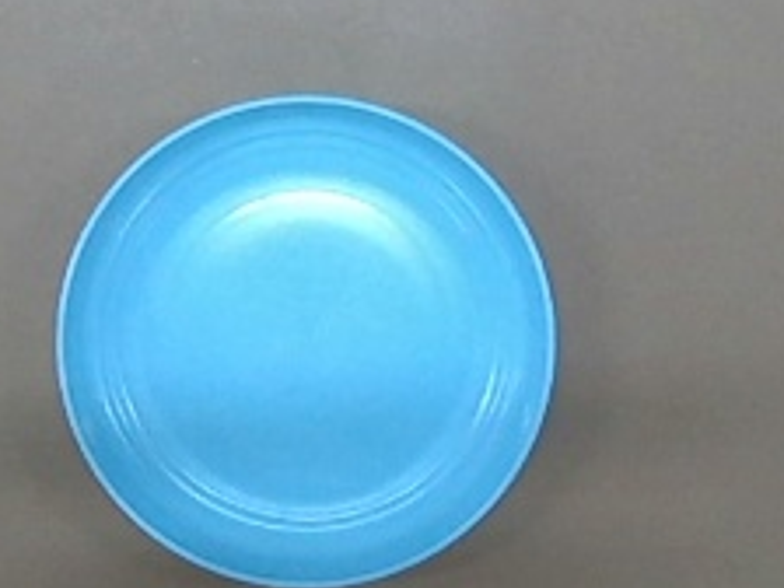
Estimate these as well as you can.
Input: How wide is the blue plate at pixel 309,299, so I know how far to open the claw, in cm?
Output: 19.7 cm
